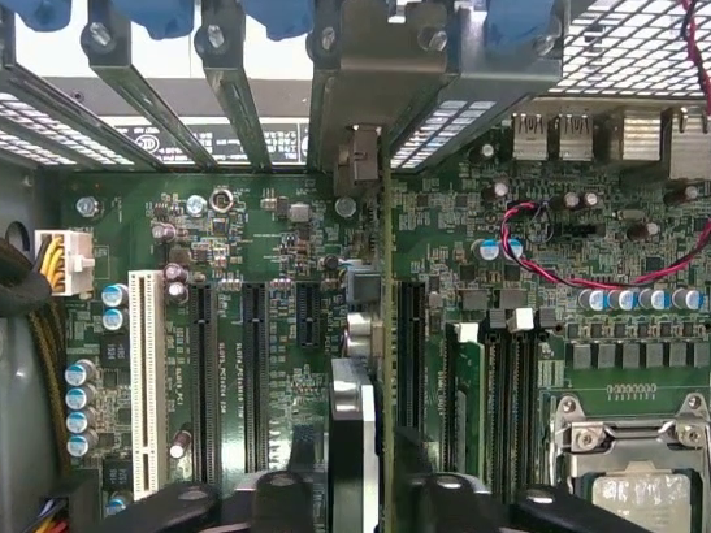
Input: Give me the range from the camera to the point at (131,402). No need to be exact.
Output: 0.20 meters
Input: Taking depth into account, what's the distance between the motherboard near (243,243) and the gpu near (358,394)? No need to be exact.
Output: 0.09 meters
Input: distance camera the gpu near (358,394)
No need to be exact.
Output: 0.14 meters
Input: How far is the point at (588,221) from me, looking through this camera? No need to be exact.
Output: 0.21 meters
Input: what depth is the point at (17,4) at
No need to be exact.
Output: 0.08 meters
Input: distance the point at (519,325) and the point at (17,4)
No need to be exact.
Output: 0.17 meters
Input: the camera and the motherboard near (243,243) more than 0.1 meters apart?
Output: yes
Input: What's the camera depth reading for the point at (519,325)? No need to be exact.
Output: 0.19 meters
